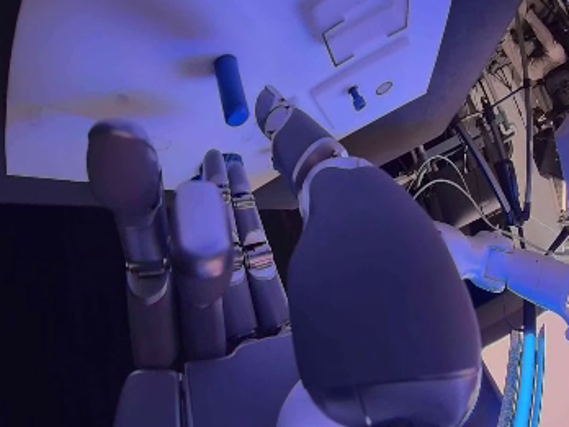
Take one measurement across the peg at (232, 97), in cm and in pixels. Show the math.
Actual size ≈ 4.3 cm
Edges: (222, 56), (239, 124)
Apparent size = sqrt((239 - 222)^2 + (124 - 56)^2) = 70 px
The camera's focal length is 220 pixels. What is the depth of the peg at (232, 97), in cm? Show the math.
Depth = focal length * actual size / apparent size = 220 * 4.3 / 70 = 13.5 cm
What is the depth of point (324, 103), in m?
0.242
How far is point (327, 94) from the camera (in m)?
0.228
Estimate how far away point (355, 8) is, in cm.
12.2
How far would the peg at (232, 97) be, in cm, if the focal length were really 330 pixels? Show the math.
Depth = focal length * actual size / apparent size = 330 * 4.3 / 70 = 20.3 cm
